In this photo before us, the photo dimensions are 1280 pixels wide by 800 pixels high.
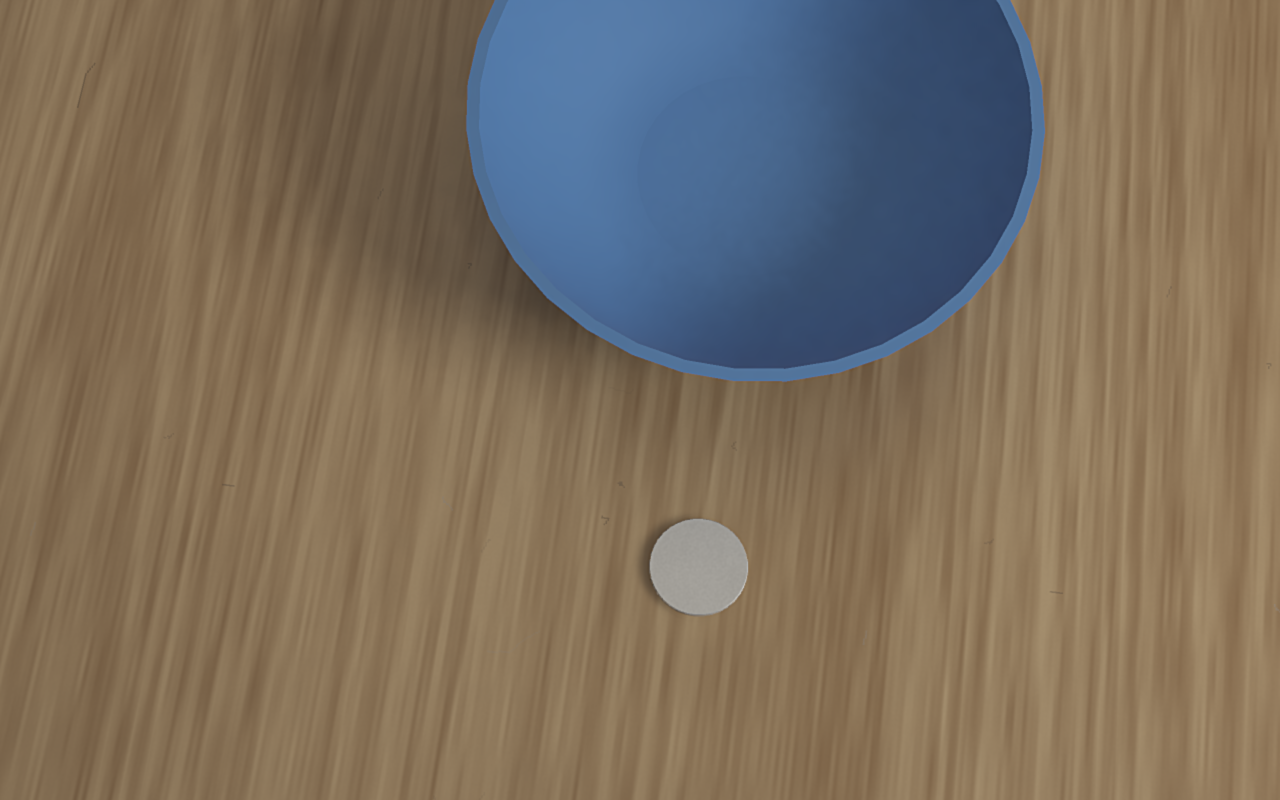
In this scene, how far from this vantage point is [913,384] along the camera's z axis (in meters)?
0.470

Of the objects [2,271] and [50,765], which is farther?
[2,271]

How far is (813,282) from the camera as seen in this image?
1.552ft

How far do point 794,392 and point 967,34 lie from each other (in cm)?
9.9

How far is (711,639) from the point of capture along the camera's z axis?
0.450 meters

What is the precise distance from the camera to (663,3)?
0.486 metres

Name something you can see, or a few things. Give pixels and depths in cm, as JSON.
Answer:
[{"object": "coin", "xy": [698, 567], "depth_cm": 45.3}]

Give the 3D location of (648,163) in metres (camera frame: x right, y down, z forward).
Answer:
(0.002, -0.061, 0.483)

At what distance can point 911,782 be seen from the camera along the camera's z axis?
440mm

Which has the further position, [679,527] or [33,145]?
[33,145]

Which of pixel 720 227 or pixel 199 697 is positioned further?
pixel 720 227

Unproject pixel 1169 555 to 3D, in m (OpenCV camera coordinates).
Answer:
(0.129, 0.038, 0.457)

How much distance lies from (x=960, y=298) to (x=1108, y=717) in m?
0.106

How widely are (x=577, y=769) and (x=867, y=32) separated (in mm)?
201

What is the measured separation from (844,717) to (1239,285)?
0.497ft

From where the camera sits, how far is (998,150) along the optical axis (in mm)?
458

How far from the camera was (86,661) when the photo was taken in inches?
17.60

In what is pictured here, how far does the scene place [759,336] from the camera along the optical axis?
459 mm
